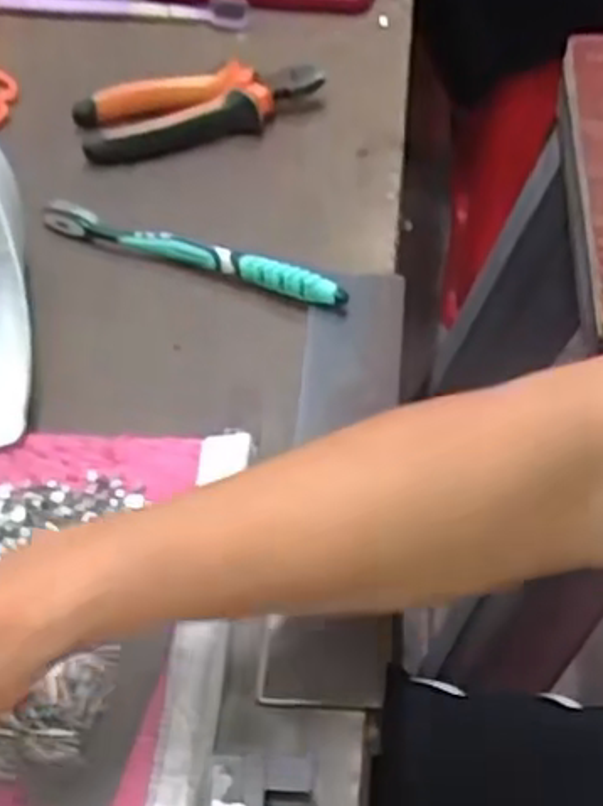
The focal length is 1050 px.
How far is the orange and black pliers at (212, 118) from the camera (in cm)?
64.7
